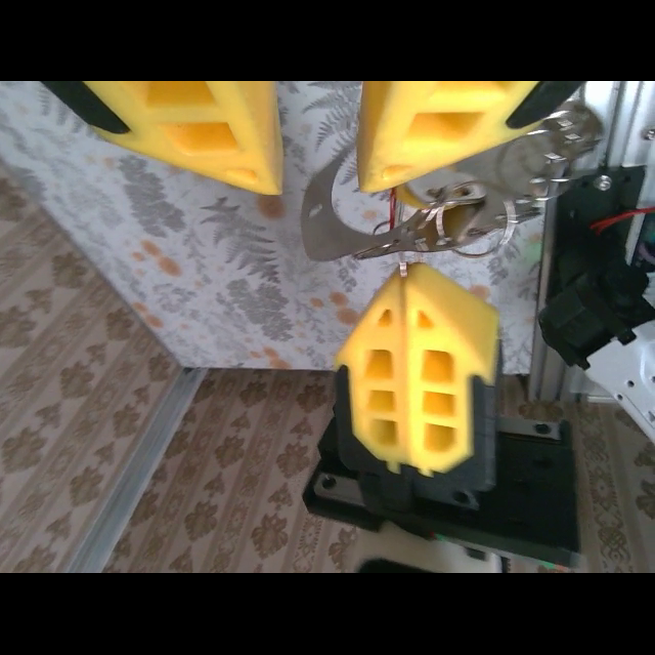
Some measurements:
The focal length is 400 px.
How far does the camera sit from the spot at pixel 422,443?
Looks like 12.9 centimeters.
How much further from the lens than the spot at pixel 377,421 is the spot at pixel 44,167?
By about 42.4 centimeters.
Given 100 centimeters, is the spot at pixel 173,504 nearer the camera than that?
Yes
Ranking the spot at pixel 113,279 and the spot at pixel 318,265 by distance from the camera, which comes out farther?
The spot at pixel 113,279 is further.
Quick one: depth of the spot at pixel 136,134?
It's 6.3 centimeters away.
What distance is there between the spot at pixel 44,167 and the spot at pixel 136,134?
Somewhere around 65.4 centimeters.
